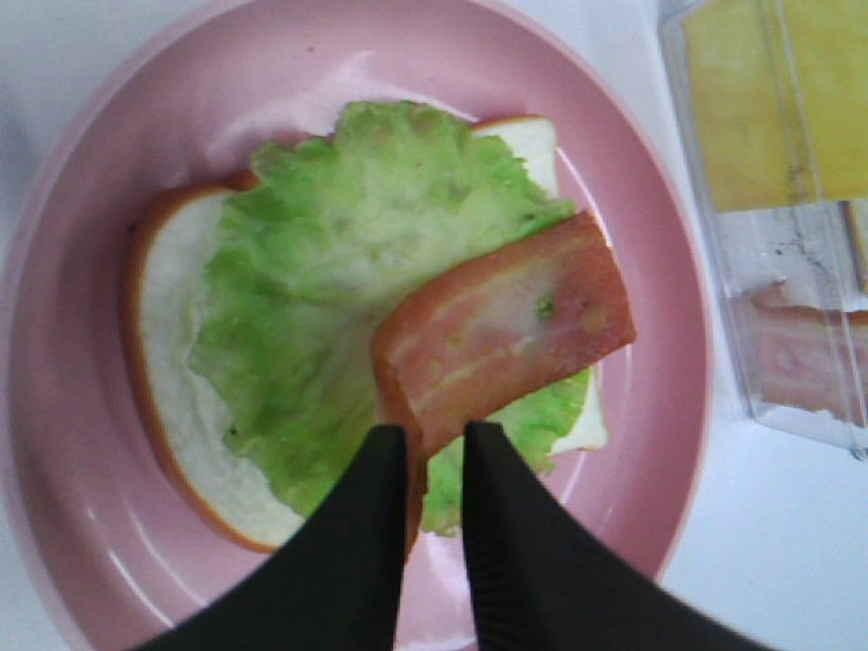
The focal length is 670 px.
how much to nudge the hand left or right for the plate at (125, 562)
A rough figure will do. It's 7cm to the left.
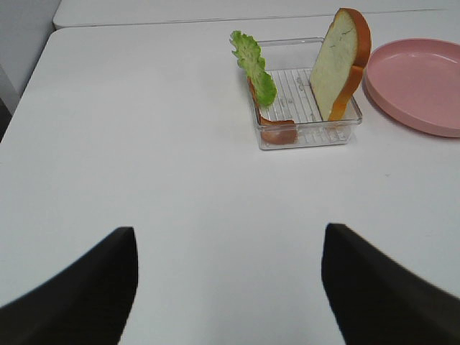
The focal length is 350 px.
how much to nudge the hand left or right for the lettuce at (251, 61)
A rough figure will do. It's 4cm to the right.
